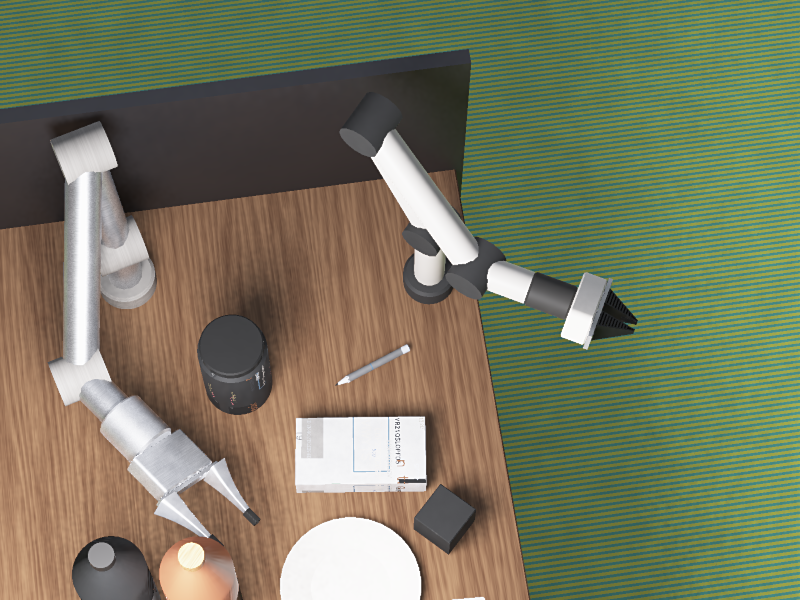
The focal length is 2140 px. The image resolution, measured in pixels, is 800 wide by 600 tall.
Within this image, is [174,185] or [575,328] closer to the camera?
[575,328]

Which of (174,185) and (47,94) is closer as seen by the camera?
(174,185)

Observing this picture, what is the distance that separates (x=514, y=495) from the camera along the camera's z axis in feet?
11.247

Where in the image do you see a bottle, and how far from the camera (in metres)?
(113, 571), 2.454 metres

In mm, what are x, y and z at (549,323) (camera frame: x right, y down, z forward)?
(247, 39, 3537)

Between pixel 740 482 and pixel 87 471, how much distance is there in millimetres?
1155

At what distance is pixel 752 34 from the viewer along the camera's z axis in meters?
3.738

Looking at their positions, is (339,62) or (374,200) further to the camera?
(339,62)

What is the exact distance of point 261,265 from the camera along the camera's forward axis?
290.1cm

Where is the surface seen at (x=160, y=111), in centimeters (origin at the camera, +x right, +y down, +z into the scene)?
(-29.9, -23.5, 266.6)

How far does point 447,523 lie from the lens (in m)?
2.712

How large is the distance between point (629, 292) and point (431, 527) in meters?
0.963

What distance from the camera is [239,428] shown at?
2816mm

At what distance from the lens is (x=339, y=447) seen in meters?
2.766

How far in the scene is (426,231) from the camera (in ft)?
8.824

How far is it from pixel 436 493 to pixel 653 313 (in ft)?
3.042

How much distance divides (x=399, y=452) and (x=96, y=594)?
47.6cm

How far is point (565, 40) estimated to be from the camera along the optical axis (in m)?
3.731
